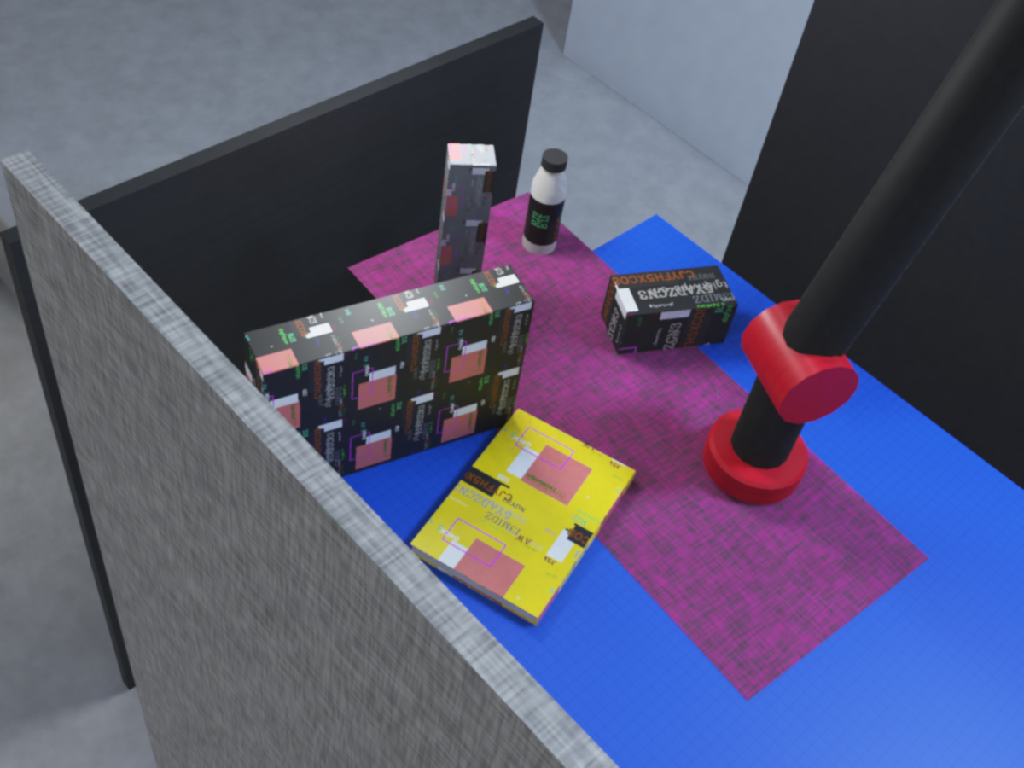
Depth of the bottle located at [546, 203] from the viewer, in m? Answer: 1.38 m.
Depth of the box located at [464, 210] from the viewer, in m? Answer: 1.26 m.
Depth of the surface at [412, 232] from the viewer, in m? Answer: 1.62 m.
Depth of the surface at [733, 346] from the viewer, in m? Answer: 1.38 m.
Depth of the book located at [523, 515] from the viewer, in m? Answer: 1.16 m.
Depth of the surface at [772, 17] from the viewer, in m? Answer: 2.65 m.
How much is the distance from the surface at [67, 582] to the surface at [573, 531], in m? Answer: 1.18 m.
Depth of the surface at [482, 568] from the viewer, in m? Answer: 1.12 m.
